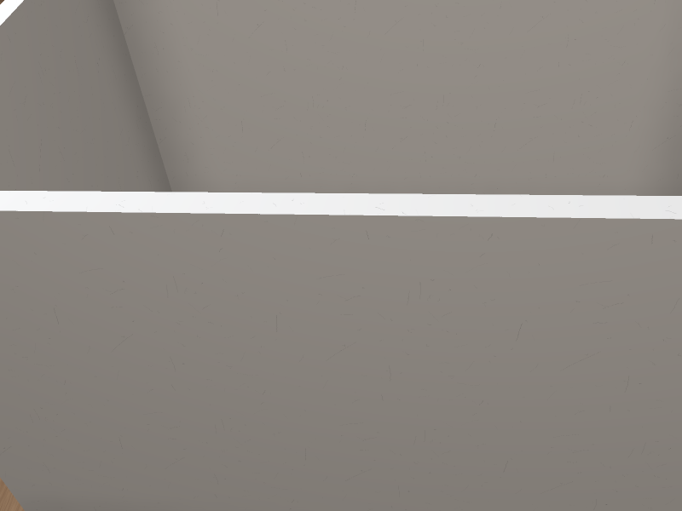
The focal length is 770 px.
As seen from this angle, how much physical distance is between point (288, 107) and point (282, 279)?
0.272m

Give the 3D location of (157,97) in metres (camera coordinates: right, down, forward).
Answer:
(-0.123, -0.106, 0.516)

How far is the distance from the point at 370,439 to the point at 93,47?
0.281 metres

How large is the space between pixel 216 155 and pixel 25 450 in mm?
251

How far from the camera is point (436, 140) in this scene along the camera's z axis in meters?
0.512

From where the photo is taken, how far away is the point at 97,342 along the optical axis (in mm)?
296

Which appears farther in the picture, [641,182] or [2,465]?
[641,182]

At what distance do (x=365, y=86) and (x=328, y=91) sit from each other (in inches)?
0.95

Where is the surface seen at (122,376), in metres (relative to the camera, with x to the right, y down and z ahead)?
(-0.087, 0.048, 0.309)

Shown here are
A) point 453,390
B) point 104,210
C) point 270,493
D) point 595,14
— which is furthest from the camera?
point 595,14

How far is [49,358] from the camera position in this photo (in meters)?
0.307

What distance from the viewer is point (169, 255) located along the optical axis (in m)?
0.257

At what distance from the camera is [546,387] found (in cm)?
28.0

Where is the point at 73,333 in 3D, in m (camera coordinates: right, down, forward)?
(-0.101, 0.030, 0.293)

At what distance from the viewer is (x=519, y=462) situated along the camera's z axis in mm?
316

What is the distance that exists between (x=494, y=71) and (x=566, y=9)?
55 mm

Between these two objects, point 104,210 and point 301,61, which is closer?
point 104,210

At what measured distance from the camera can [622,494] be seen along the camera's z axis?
32.2 cm

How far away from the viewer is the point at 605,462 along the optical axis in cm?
30.8

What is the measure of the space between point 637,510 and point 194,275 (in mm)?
214

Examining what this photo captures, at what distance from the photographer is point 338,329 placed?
27.2 cm

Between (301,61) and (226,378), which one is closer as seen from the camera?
(226,378)

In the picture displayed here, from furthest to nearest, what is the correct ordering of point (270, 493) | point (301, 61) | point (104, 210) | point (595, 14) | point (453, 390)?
point (301, 61)
point (595, 14)
point (270, 493)
point (453, 390)
point (104, 210)
